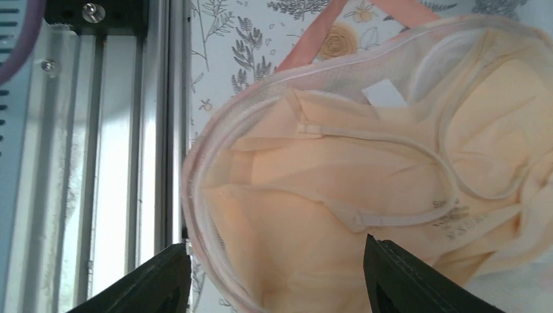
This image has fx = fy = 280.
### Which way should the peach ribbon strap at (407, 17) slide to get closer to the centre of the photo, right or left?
left

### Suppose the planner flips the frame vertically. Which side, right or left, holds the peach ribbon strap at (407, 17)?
right

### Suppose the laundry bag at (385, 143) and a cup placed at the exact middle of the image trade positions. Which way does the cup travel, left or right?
right

